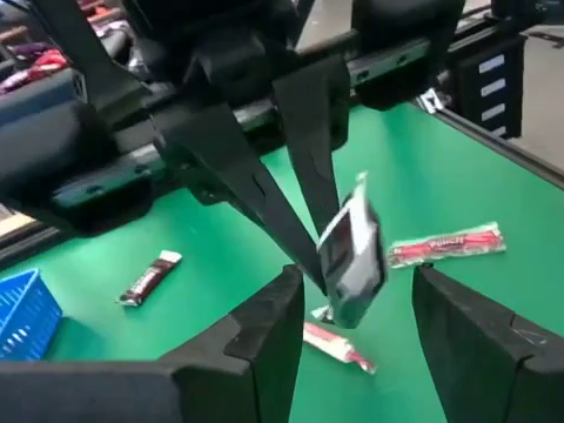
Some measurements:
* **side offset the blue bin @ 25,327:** 27.5 cm to the left
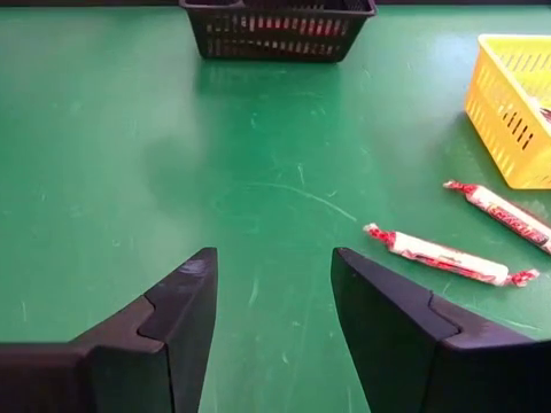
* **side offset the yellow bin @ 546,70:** 21.9 cm to the right
